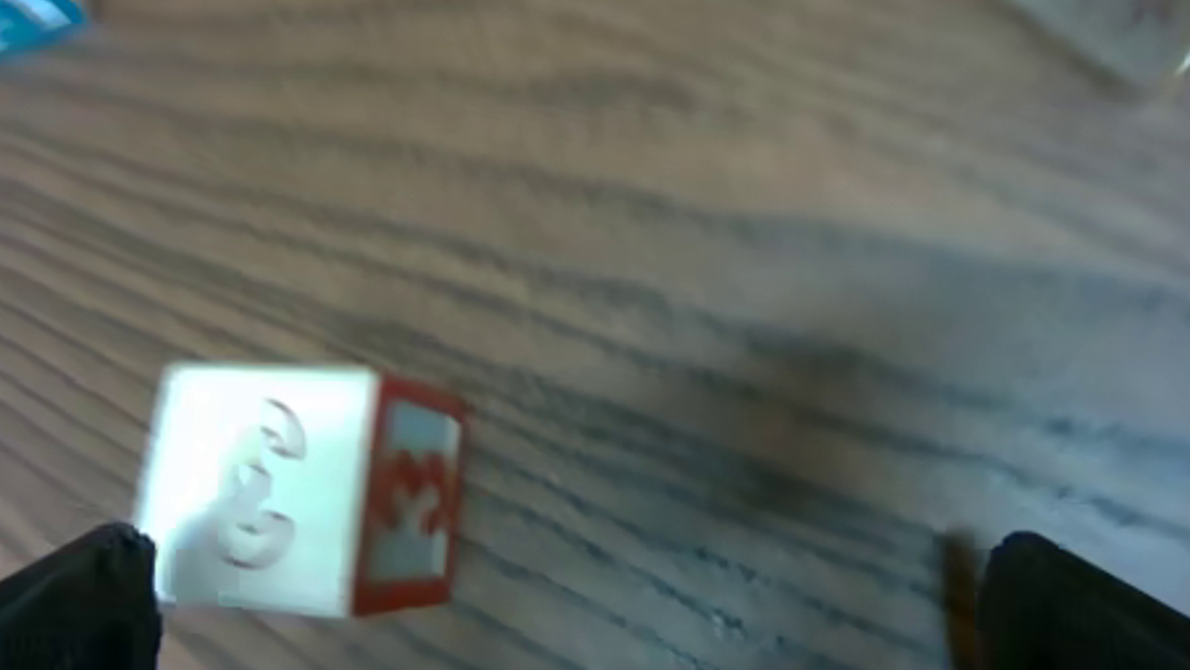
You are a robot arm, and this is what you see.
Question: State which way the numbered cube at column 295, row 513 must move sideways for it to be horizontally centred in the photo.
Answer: Right

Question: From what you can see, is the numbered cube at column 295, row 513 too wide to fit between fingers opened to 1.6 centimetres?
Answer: Yes

